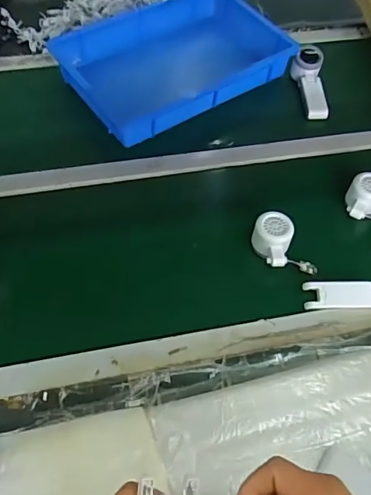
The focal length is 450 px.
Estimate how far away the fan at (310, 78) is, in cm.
91.5
